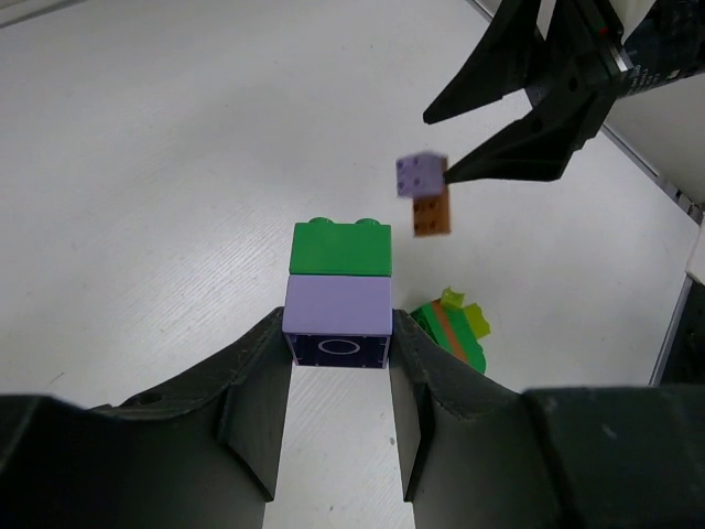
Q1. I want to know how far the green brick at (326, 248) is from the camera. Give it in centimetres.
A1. 13.5

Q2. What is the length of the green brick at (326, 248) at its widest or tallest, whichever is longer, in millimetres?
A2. 31

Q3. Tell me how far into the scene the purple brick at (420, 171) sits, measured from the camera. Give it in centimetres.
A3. 33.5

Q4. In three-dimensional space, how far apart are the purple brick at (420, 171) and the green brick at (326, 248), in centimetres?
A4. 22.0

